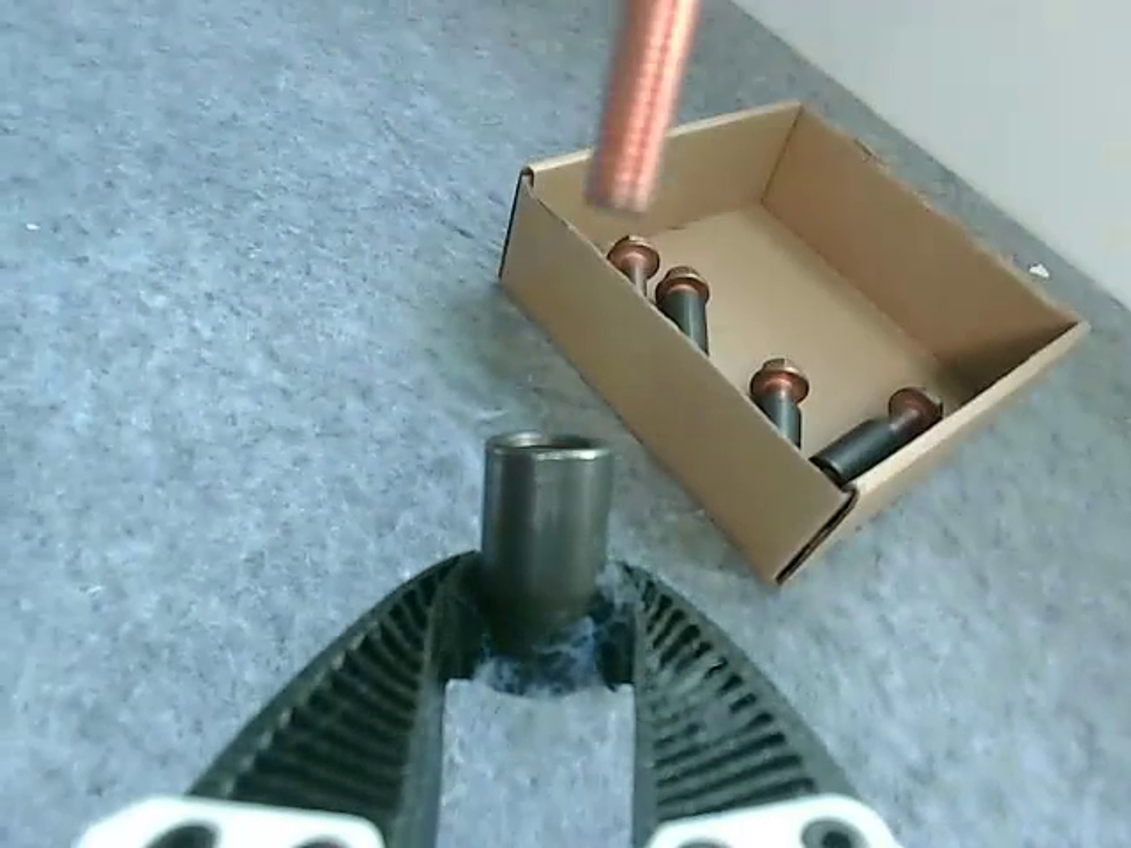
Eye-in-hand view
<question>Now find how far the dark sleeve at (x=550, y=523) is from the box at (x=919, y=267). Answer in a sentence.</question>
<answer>The straight-line distance between the box at (x=919, y=267) and the dark sleeve at (x=550, y=523) is 27.3 centimetres.</answer>
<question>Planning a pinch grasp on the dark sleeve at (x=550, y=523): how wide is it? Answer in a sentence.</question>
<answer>The dark sleeve at (x=550, y=523) is roughly 1.7 centimetres across.</answer>
